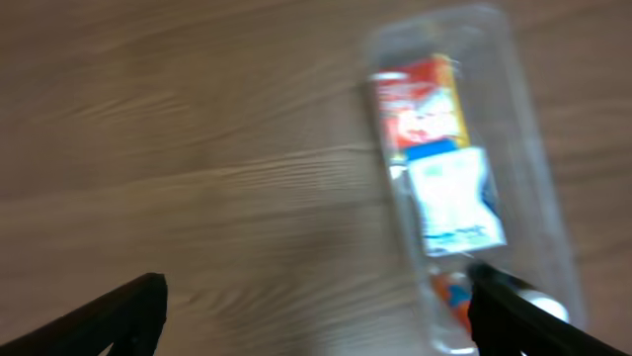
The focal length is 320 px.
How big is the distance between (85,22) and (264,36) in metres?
0.27

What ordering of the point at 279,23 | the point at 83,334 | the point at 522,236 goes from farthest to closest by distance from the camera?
the point at 279,23 > the point at 522,236 > the point at 83,334

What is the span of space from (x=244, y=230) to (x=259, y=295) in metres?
0.09

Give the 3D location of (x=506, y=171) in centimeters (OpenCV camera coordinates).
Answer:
(23.0, -0.9, 38.8)

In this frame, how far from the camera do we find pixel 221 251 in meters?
0.42

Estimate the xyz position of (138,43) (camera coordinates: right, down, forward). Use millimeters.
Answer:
(-256, -195, 456)

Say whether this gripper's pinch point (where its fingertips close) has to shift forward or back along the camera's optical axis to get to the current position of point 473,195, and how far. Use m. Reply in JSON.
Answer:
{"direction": "forward", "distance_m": 0.254}

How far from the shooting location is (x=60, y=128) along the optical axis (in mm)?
462

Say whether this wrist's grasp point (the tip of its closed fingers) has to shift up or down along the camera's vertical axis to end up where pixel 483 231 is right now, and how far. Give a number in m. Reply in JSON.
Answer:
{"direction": "down", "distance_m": 0.023}

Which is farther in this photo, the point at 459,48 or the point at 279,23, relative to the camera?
the point at 279,23

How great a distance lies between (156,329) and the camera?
0.09 m

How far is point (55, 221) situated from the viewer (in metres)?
0.45

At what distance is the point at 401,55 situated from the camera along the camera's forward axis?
16.20 inches

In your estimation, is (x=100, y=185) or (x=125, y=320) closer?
(x=125, y=320)

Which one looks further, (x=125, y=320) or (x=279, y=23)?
(x=279, y=23)

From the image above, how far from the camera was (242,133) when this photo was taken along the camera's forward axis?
0.43m

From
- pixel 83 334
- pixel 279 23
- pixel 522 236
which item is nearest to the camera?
pixel 83 334

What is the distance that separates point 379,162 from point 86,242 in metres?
0.42

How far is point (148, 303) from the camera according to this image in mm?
86

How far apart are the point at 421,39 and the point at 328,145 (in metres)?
0.18

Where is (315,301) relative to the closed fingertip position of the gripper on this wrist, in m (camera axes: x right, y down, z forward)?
(-0.001, 0.120, 0.310)

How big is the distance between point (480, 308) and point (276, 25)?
43.4 cm

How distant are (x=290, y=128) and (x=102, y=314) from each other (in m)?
0.37

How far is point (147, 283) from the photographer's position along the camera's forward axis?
0.09m

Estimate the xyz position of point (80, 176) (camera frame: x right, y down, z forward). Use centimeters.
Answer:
(-33.8, -0.4, 45.3)

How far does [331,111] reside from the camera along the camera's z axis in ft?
1.37

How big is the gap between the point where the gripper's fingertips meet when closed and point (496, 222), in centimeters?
31.6
